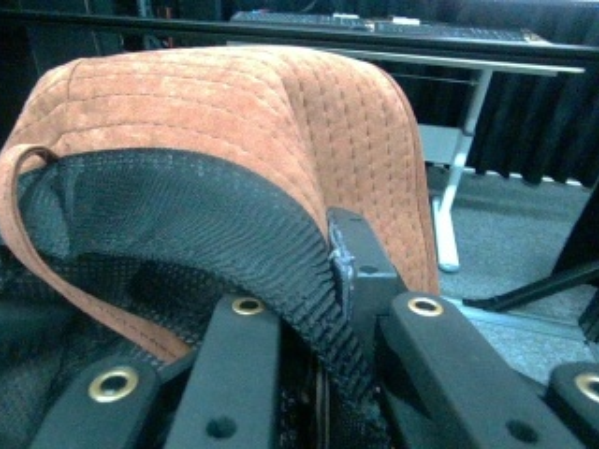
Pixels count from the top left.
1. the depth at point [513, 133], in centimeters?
203
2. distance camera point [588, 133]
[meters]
1.99
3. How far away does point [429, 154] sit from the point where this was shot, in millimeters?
1693
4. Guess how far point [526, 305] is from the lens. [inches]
54
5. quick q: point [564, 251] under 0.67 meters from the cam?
Nope.
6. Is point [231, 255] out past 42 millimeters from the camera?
Yep.
